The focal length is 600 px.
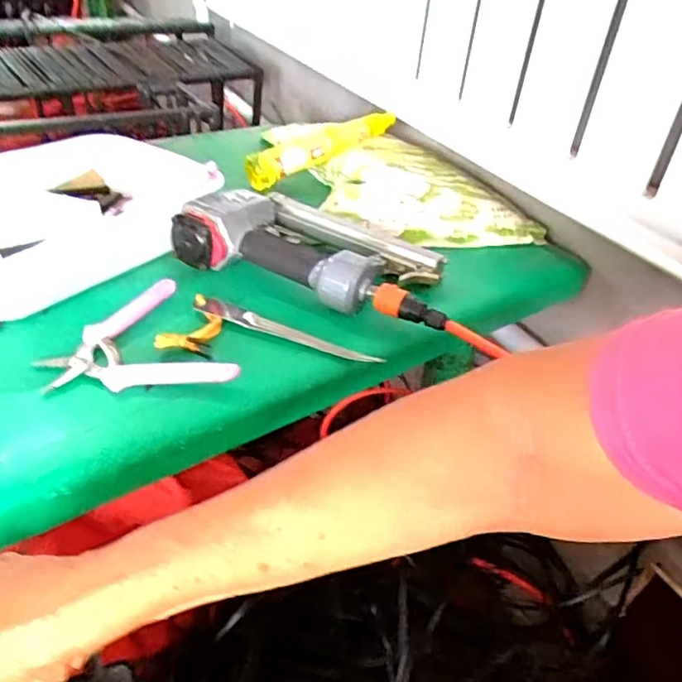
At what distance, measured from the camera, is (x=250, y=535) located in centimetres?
26.8

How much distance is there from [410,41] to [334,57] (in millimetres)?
173

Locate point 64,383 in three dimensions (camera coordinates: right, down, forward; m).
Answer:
(-0.207, 0.032, 0.448)

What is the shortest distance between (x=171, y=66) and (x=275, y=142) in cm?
42.5

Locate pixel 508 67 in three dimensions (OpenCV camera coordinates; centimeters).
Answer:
(22.4, -36.5, 80.1)

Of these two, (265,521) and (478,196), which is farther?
(478,196)

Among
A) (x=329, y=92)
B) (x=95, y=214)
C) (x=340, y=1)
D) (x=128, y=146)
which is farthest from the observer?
(x=329, y=92)

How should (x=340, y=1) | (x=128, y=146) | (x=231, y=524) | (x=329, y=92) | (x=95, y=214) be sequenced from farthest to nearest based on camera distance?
(x=329, y=92) > (x=340, y=1) > (x=128, y=146) > (x=95, y=214) > (x=231, y=524)

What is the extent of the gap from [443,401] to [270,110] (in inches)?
45.58

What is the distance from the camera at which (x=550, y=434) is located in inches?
10.54

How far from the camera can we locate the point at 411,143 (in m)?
0.832

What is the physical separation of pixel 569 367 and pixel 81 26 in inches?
54.07

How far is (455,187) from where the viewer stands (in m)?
0.735

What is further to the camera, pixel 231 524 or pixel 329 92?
pixel 329 92

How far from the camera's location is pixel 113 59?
3.685 feet

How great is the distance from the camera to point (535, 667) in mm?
702

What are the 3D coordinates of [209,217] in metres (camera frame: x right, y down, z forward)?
(-0.122, -0.115, 0.557)

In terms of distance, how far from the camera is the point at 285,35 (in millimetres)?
1032

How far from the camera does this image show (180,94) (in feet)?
3.472

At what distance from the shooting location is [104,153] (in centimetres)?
68.6

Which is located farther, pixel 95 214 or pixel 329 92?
pixel 329 92

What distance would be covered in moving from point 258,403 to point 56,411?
14.4 centimetres

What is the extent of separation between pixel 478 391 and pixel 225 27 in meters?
1.333
